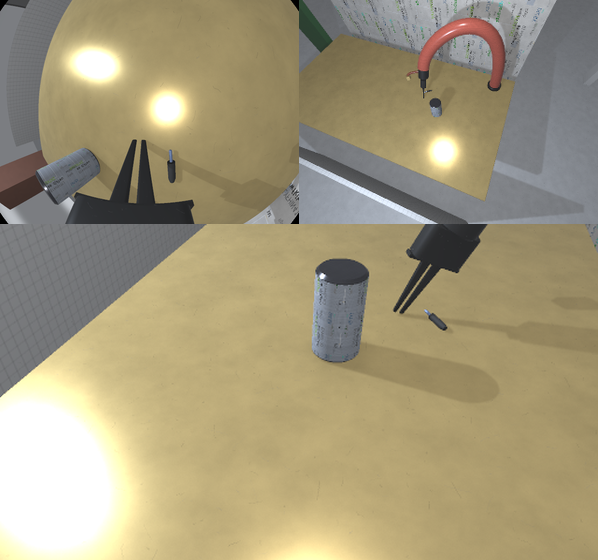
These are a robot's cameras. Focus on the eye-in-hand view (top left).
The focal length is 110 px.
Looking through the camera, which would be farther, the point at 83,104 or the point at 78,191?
the point at 78,191

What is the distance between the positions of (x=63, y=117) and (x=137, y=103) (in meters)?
0.21

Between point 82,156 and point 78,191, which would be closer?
point 82,156

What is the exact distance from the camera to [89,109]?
0.18 m

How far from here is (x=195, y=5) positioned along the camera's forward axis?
95 millimetres

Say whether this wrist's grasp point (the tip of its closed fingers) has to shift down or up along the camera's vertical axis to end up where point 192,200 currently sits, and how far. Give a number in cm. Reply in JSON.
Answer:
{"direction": "down", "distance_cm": 2.4}

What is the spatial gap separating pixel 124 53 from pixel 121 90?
5.2cm

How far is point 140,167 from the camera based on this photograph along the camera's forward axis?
0.10 m

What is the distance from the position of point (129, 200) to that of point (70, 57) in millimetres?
338

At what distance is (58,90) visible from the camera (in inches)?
8.39

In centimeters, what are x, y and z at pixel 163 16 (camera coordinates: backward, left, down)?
(-11.2, -1.9, -13.0)

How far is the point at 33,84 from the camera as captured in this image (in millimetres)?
325

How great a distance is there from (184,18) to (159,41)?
0.05 meters

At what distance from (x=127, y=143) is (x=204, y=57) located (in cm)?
15.3

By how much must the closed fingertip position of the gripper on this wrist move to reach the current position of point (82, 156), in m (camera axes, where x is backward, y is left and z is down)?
(-0.021, 0.109, 0.043)

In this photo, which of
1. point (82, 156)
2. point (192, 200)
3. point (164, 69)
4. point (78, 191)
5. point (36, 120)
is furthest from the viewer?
point (36, 120)

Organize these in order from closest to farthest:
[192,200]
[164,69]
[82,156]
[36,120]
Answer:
[192,200], [164,69], [82,156], [36,120]

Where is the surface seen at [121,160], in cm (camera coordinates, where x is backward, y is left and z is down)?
(-17.0, 4.7, 8.0)

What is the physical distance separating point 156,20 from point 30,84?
0.61m

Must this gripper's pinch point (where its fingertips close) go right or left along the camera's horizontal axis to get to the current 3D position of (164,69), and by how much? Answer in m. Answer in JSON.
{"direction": "right", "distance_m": 0.031}

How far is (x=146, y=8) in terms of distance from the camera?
0.383ft

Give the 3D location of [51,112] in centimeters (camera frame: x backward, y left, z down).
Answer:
(-24.7, 29.7, 0.2)

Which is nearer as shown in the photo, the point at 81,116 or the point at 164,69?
the point at 164,69

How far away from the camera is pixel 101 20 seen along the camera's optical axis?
0.474ft

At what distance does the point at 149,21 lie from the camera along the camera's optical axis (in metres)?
0.12

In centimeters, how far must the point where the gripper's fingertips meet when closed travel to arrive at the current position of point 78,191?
38.2

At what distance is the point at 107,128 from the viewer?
0.17 metres
